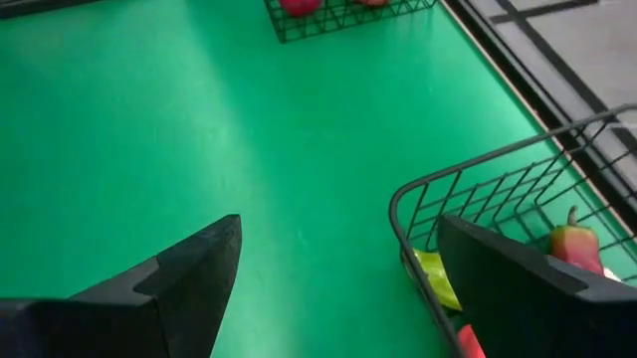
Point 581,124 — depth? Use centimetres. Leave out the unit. 22.7
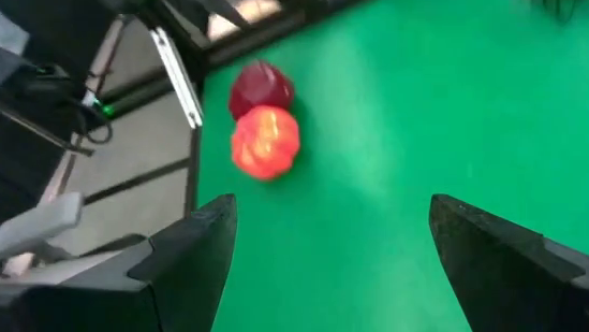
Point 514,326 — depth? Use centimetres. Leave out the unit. 7.1
